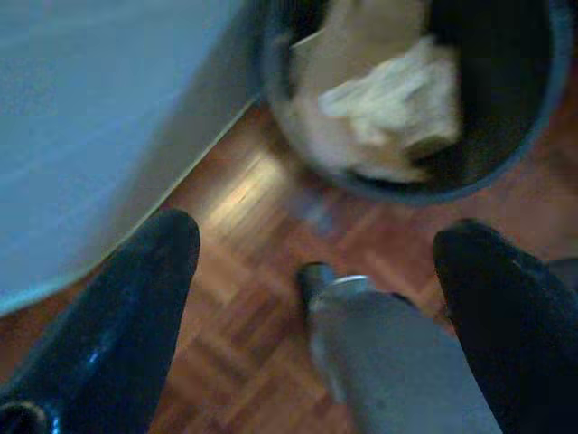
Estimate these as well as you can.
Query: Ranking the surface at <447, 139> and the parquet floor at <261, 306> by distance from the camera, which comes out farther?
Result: The parquet floor at <261, 306>
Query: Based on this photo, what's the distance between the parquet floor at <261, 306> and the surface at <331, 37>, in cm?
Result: Roughly 41.7 cm
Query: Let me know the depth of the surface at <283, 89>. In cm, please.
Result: Roughly 37.0 cm
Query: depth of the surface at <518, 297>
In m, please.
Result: Roughly 0.067 m
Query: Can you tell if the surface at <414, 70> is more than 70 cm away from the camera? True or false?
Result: False
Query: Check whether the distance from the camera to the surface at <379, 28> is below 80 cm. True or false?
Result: True
